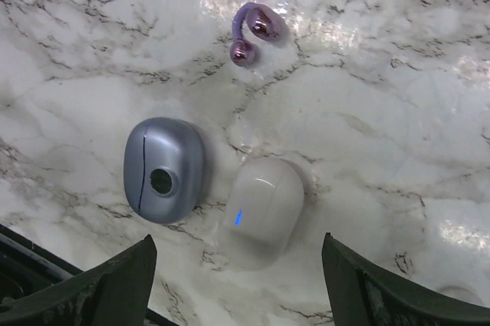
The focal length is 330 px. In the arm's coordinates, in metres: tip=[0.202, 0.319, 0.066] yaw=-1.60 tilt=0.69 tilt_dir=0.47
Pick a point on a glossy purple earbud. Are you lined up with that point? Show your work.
Glossy purple earbud: at (264, 23)
Where the gripper would land if lowered straight down: (262, 225)
Gap right in the picture: about 0.000 m
Gap up in the picture: about 0.098 m
Picture right, in the arm's axes = (cos(yaw), sin(yaw)) = (cos(-1.60), sin(-1.60)) = (-0.029, -1.000)
Picture up, in the arm's axes = (-sin(yaw), cos(yaw)) = (1.000, -0.029)
Move = gap right * picture right + gap up * picture up = 0.000 * (-0.029, -1.000) + 0.098 * (1.000, -0.029) = (0.098, -0.003) m
Target = tip + move = (0.202, 0.319) + (0.098, -0.003) = (0.300, 0.316) m
Length of the move = sqrt(0.098^2 + (-0.003)^2) = 0.098 m
Lined up (within 0.02 m)? 0.098 >= 0.02, so no
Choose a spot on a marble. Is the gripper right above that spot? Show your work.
Marble: at (387, 97)
Where the gripper would land if lowered straight down: (262, 225)
Gap right in the picture: about 0.056 m
Gap up in the picture: about 0.065 m
Picture right, in the arm's axes = (cos(yaw), sin(yaw)) = (cos(-1.60), sin(-1.60)) = (-0.029, -1.000)
Picture up, in the arm's axes = (-sin(yaw), cos(yaw)) = (1.000, -0.029)
Move = gap right * picture right + gap up * picture up = 0.056 * (-0.029, -1.000) + 0.065 * (1.000, -0.029) = (0.063, -0.058) m
Target = tip + move = (0.202, 0.319) + (0.063, -0.058) = (0.265, 0.261) m
Length of the move = sqrt(0.063^2 + (-0.058)^2) = 0.086 m
Lined up (within 0.02 m)? 0.086 >= 0.02, so no
